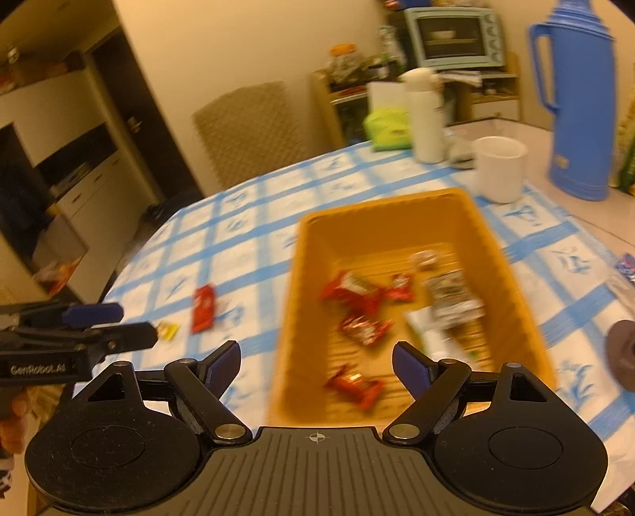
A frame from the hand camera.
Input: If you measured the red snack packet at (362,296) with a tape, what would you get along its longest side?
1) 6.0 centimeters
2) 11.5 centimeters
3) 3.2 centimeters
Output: 1) 6.0 centimeters
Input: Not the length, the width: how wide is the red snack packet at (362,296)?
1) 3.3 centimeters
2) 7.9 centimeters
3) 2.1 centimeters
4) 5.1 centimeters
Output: 1) 3.3 centimeters
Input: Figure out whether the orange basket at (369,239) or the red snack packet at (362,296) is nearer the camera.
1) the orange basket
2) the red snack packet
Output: 2) the red snack packet
